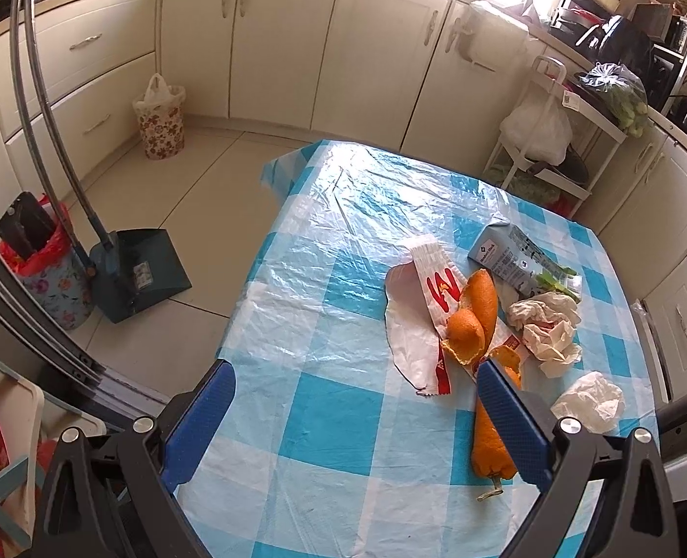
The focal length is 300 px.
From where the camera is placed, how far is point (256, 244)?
81.1cm

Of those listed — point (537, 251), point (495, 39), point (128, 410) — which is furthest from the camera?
point (495, 39)

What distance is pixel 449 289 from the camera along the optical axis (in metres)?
0.25

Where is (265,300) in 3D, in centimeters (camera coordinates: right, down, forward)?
(-5.6, 1.6, 21.2)

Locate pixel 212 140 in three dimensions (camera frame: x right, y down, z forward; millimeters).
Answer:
(-560, -584, 1097)

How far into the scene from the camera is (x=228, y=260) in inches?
29.89

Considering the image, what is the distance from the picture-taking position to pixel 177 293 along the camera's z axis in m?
0.67

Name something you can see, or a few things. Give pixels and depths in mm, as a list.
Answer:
- red-and-white wrapper [430,302]: 229 mm
- white tissue [591,400]: 185 mm
- flattened carton [513,258]: 251 mm
- dustpan [135,273]: 652 mm
- checked worktop [337,234]: 268 mm

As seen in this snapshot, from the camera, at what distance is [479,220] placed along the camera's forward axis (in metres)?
0.33

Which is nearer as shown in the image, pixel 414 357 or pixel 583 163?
pixel 414 357

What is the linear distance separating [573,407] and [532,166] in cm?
79.6

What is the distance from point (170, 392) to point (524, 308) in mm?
644

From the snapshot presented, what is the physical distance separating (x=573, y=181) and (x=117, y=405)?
1444 millimetres

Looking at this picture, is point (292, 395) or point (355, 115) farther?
point (355, 115)

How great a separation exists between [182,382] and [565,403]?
2.142 ft

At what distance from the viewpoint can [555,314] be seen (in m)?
0.22

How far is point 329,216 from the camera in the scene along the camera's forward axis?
28.0 cm

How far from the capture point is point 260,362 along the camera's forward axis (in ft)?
0.60
